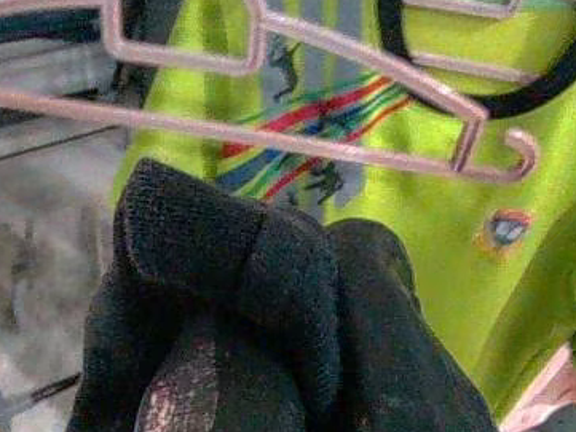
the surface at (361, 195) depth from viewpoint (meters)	0.493
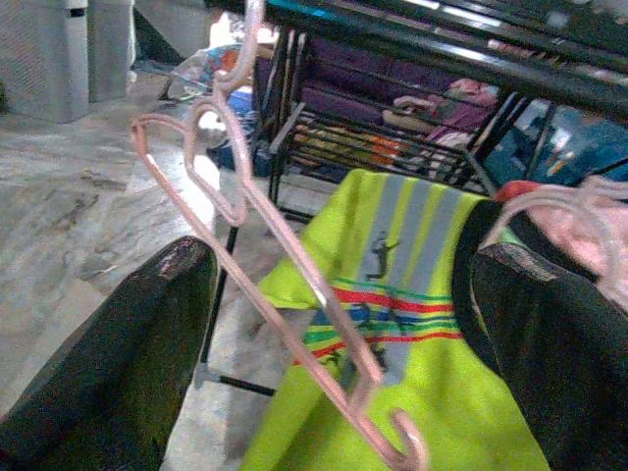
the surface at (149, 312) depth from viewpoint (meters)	0.068
